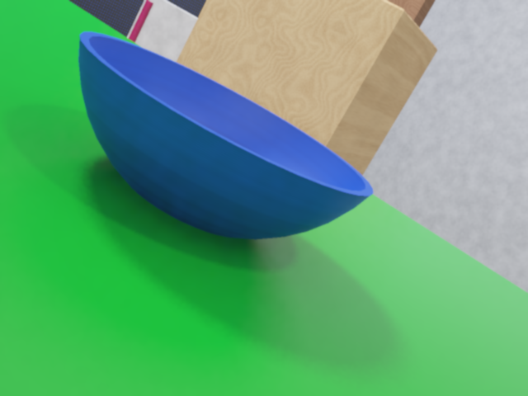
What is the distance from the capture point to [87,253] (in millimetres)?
151

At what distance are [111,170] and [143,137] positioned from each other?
44 mm

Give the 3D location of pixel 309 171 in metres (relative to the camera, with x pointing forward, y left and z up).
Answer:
(0.254, -0.018, 0.011)

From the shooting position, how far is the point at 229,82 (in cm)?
138.3

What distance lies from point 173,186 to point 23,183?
0.132ft

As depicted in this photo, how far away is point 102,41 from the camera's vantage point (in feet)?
0.73

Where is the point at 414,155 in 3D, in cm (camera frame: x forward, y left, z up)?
(370.7, -88.2, 24.9)

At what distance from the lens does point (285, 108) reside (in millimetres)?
1328

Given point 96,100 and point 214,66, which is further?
point 214,66

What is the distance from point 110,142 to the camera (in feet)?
0.61

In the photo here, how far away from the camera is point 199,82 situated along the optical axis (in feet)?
0.87

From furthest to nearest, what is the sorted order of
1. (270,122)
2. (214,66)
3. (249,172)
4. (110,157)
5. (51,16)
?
1. (214,66)
2. (51,16)
3. (270,122)
4. (110,157)
5. (249,172)

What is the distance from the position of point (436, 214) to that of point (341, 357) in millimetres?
3505

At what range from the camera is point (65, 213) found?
0.541ft

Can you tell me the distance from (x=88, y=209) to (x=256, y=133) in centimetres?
10.8

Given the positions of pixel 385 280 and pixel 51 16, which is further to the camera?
pixel 51 16

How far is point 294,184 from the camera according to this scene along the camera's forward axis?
176 millimetres

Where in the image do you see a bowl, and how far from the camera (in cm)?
[202, 158], 17.0 cm
